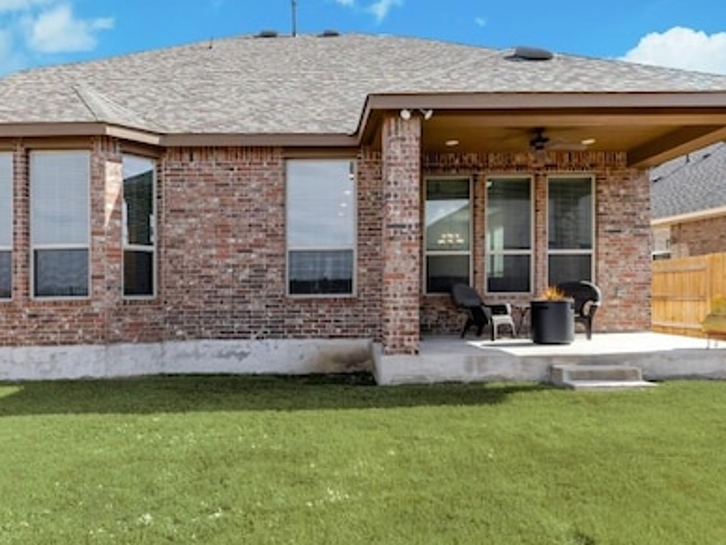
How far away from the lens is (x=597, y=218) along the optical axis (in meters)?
10.6

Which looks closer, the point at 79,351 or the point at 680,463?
the point at 680,463

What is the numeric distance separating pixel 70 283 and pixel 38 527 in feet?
18.3

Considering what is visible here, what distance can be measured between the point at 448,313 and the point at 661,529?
271 inches

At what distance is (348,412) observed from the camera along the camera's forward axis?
631 centimetres

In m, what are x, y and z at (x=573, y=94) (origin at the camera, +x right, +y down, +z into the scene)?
(2.65, -2.26, 7.55)

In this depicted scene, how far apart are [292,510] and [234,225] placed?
6066 millimetres

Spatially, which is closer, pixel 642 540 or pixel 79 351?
pixel 642 540

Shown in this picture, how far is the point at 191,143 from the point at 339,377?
14.0ft

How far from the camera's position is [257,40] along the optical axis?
545 inches

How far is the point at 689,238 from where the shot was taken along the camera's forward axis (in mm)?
17610

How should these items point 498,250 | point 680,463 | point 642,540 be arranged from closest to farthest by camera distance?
point 642,540 → point 680,463 → point 498,250

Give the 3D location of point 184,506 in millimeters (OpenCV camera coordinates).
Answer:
(-1189, 1549, 3794)

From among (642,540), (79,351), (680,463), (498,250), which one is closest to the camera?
(642,540)

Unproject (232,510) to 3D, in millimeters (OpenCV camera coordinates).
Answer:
(-848, 1539, 3733)

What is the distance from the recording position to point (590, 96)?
7.58 metres

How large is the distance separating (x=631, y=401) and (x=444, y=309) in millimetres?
4071

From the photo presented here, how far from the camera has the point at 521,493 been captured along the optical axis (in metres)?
4.04

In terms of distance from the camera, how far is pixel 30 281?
27.0 ft

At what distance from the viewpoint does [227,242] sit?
29.9ft

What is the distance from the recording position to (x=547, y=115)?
782cm

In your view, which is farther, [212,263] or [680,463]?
[212,263]

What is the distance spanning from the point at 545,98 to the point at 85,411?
6.69 m
